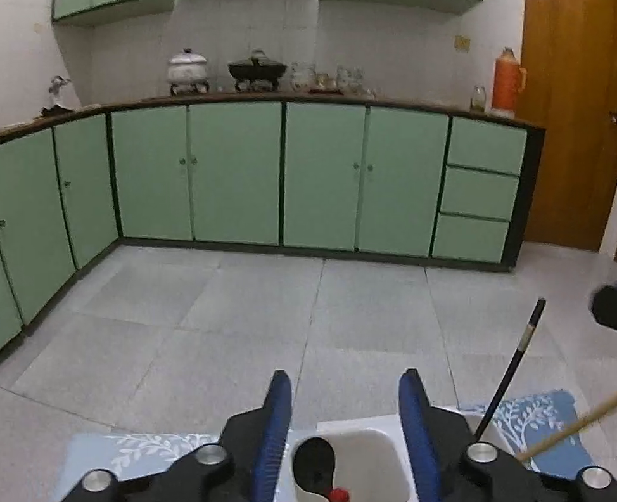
The straight-line distance between the surface at (x=399, y=267) and the surface at (x=510, y=272) is 0.62 meters.
The surface at (x=266, y=259) has a depth from the camera of 1.92 meters.
Seen from the camera, the surface at (x=299, y=233) lies at a depth of 1.90 meters.
The surface at (x=177, y=39) and the surface at (x=568, y=291) differ in depth, and the closer of them is the surface at (x=568, y=291).
The surface at (x=472, y=326) sits 1.42 meters from the camera.
